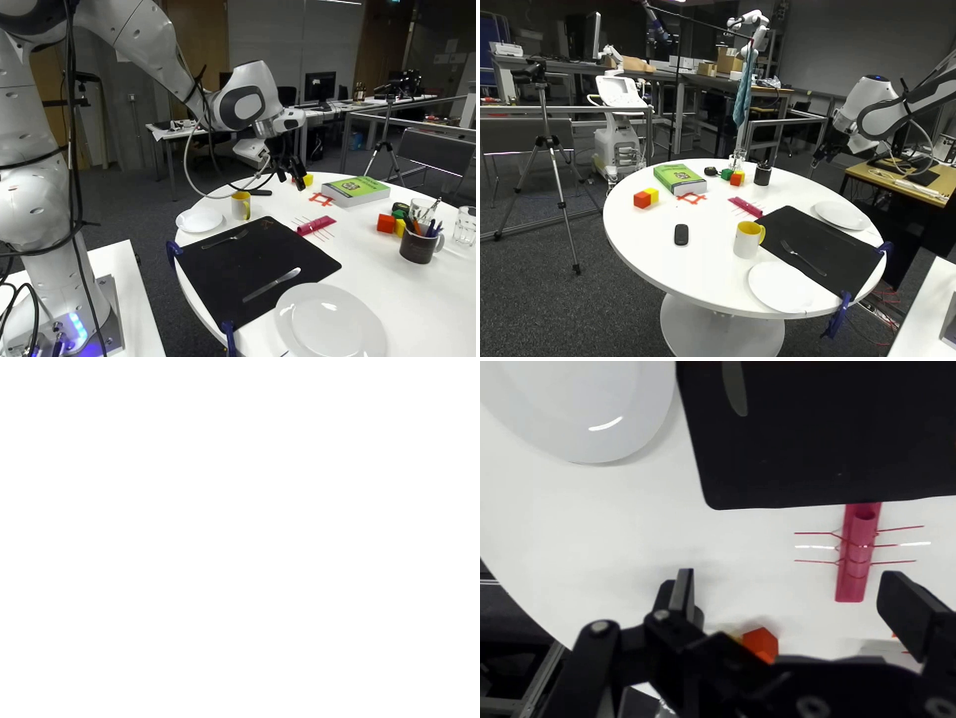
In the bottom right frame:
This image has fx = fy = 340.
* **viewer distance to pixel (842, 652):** 25 inches
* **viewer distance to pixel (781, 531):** 19 inches
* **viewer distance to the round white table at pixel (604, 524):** 20 inches
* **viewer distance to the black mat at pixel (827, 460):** 16 inches
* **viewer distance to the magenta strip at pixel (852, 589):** 20 inches
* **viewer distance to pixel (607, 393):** 15 inches
